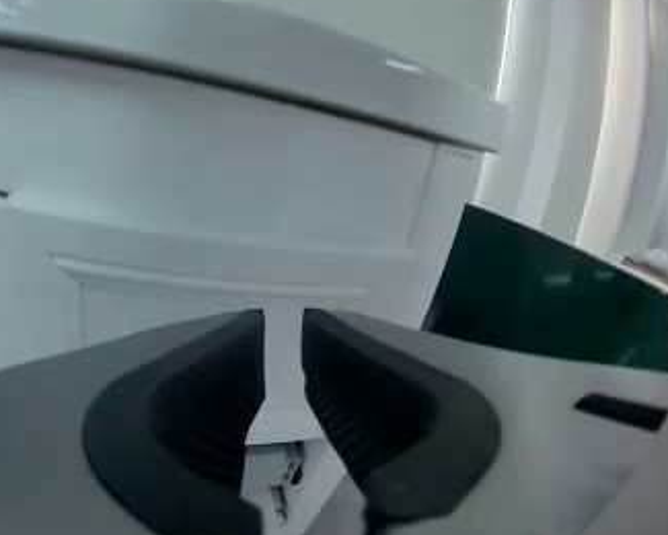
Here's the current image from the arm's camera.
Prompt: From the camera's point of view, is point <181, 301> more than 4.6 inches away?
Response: yes

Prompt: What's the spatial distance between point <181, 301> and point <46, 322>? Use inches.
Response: 4.2

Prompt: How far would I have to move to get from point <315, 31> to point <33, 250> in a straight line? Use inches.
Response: 9.3

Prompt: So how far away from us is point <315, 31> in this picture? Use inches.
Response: 6.0

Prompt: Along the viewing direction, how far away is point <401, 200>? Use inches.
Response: 9.7

